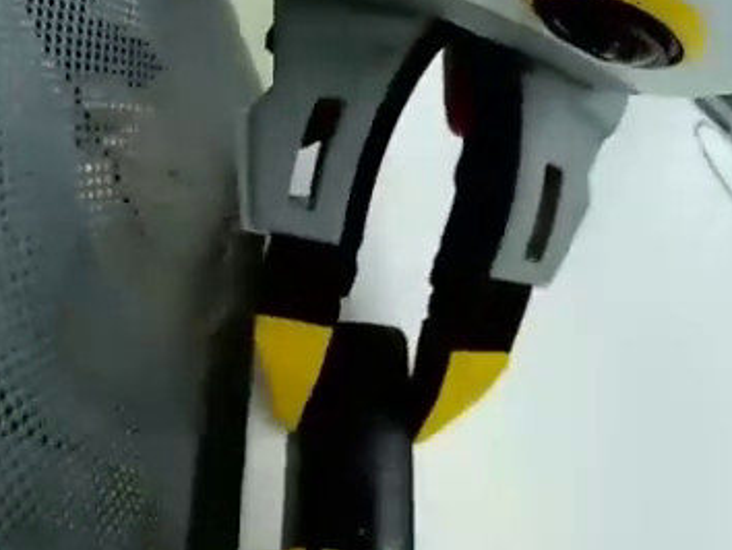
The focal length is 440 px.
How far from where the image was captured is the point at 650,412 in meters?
0.200

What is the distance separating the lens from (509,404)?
0.175 metres

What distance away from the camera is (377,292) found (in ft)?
0.605

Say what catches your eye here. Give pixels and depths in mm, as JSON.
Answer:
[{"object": "white table", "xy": [637, 491], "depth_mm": 171}, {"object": "remote control", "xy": [354, 460], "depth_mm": 130}]

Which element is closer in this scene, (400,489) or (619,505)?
(400,489)

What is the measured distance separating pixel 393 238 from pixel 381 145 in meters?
0.101

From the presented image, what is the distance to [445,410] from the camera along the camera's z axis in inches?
5.34

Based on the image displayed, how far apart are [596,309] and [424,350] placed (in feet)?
0.465

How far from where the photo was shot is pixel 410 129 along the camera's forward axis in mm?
258

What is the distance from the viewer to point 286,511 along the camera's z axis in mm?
125

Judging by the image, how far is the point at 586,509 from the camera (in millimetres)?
158

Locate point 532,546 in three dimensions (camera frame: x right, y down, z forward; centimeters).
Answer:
(7.2, 10.5, 14.3)

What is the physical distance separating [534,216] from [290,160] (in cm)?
6.5

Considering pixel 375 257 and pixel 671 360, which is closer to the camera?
pixel 375 257

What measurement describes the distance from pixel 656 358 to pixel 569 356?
0.081 meters

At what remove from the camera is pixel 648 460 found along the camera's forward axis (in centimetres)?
18.3

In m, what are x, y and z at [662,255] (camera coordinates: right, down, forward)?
(0.234, -0.024, 0.288)
